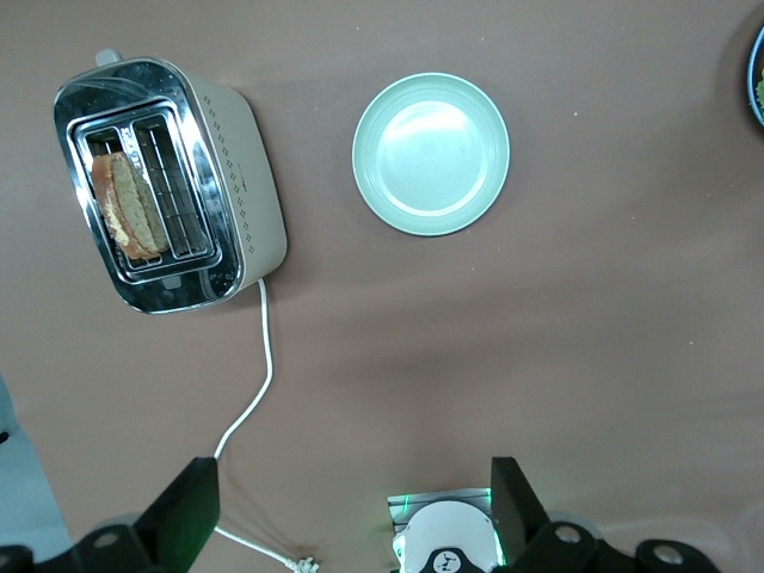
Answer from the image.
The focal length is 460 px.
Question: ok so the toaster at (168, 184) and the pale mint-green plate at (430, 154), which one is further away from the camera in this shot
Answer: The pale mint-green plate is further away.

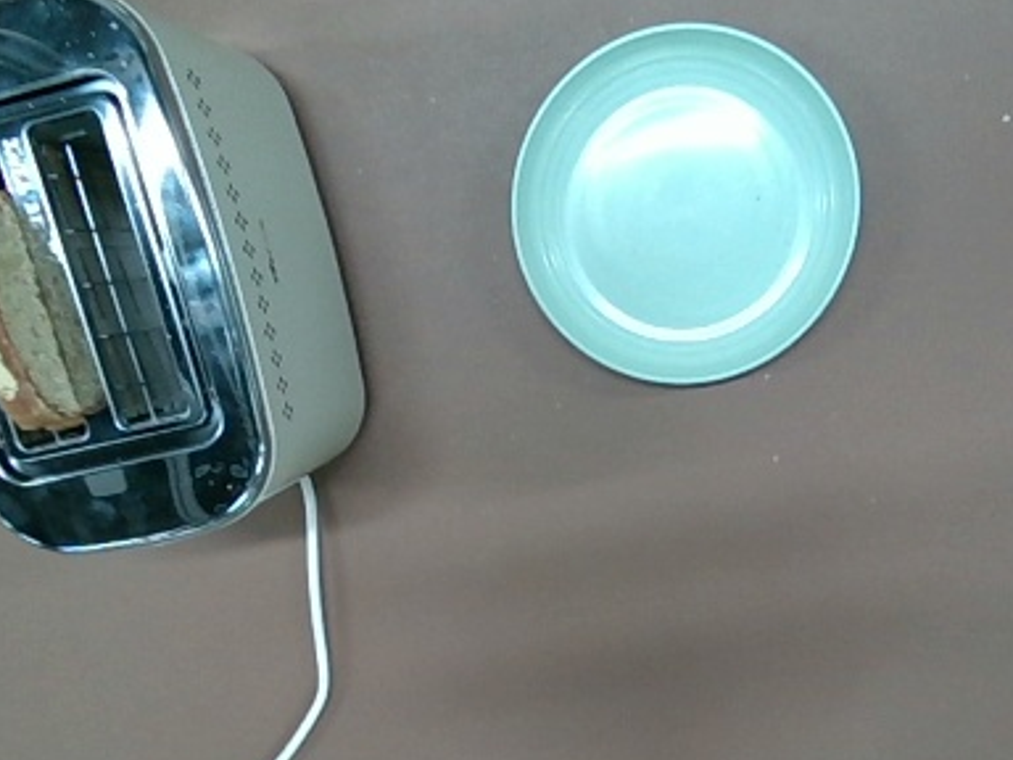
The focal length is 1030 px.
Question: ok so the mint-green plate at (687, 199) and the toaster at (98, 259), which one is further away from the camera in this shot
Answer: The mint-green plate is further away.

